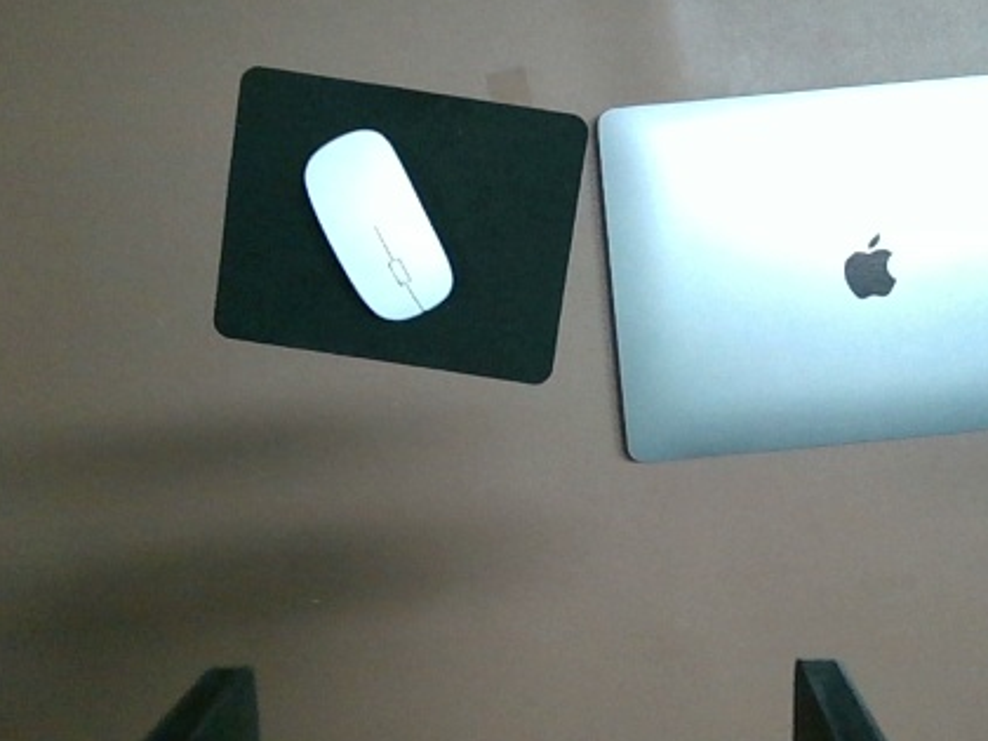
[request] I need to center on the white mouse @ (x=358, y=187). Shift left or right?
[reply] Left.
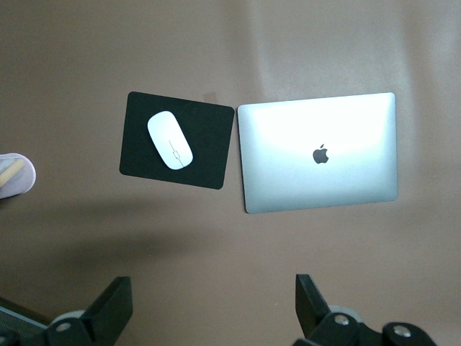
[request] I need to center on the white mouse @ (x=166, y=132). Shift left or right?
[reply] Left.
